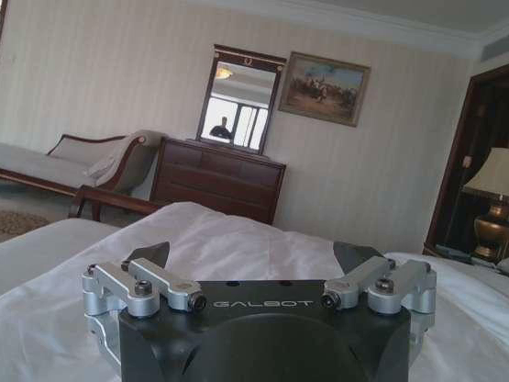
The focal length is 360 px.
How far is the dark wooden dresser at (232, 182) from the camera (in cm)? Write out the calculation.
Physical size ≈ 112.6 cm
Endpoints: (157, 168), (279, 192)
Apparent size = sqrt((279 - 157)^2 + (192 - 168)^2) = 124 px
Distance from the camera = focal length * physical size / apparent size = 360 * 112.6 / 124 = 326.9 cm
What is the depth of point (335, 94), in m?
3.593
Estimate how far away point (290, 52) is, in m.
3.611
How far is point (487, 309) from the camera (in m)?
1.110
